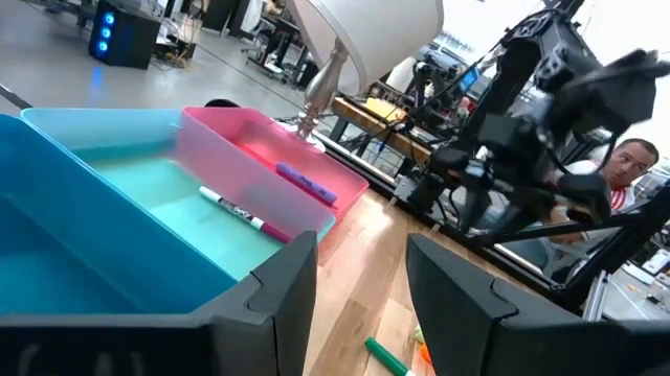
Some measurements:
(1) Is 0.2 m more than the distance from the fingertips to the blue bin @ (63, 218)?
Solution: No.
